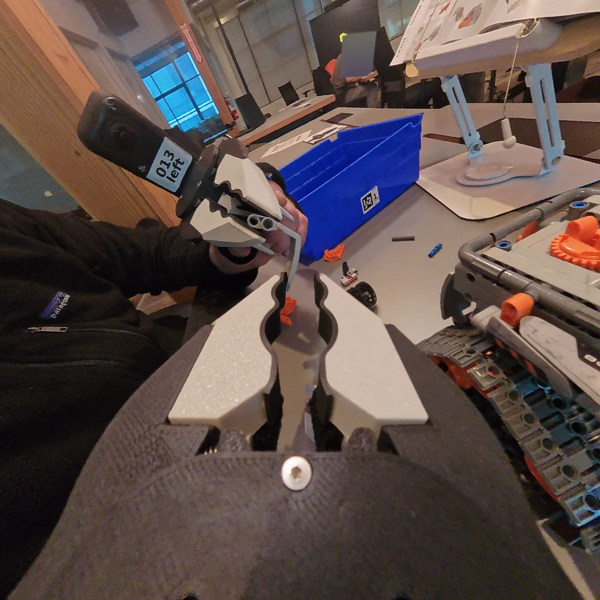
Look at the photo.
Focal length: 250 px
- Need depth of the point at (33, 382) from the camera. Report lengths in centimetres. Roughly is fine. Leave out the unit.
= 22
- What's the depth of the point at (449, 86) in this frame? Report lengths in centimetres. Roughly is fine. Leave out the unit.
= 38
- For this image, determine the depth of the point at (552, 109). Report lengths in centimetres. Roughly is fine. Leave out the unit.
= 29
